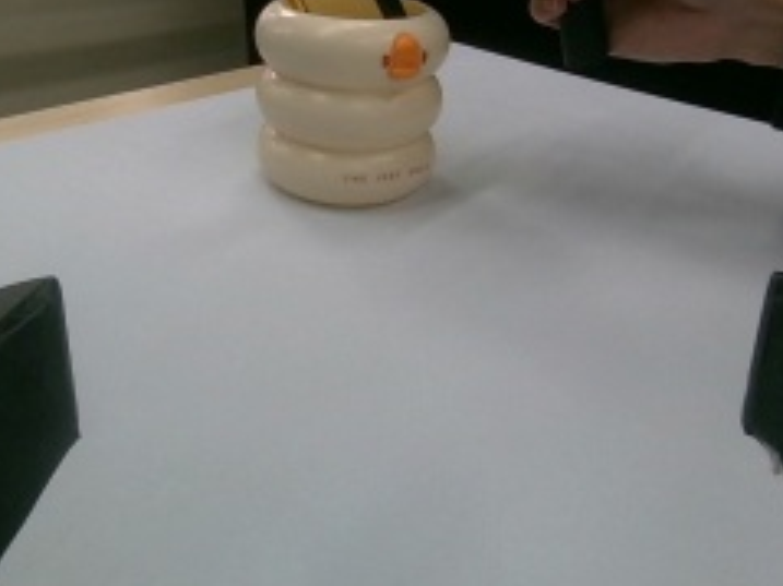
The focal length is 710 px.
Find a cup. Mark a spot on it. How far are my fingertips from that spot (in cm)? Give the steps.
Where the fingertips would meet: pixel (402, 296), depth ≈ 11.2 cm
Cup: pixel (348, 93), depth ≈ 35.2 cm
Forward = object depth − fingertip depth = 35.2 − 11.2 = 24.0 cm
Right of the fingertips ≈ -0.4 cm
Down from the fingertips ≈ -8.7 cm
Total distance = √(forward² + right² + down²) = √(24.0² + (-0.4)² + (-8.7)²) = 25.5 cm
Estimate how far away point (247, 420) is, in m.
0.240
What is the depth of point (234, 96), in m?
0.540
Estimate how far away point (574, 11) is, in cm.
36.9
